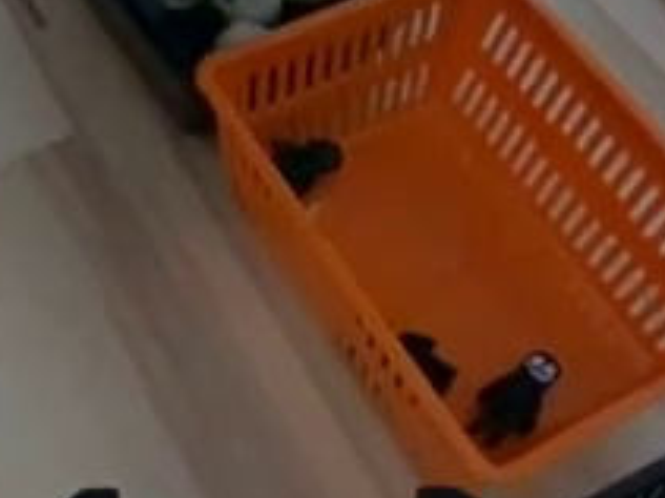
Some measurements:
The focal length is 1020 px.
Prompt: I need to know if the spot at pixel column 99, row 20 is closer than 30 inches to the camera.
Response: Yes.

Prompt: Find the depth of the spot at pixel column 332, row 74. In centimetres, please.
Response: Approx. 35.2 centimetres.

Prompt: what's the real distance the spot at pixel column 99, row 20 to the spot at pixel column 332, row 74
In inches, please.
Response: Approx. 4.0 inches.

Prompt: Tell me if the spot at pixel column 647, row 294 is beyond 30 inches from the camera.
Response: No.

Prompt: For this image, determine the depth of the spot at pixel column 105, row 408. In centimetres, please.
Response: Approx. 31.0 centimetres.

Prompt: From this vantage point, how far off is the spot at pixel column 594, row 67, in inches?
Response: Approx. 13.4 inches.

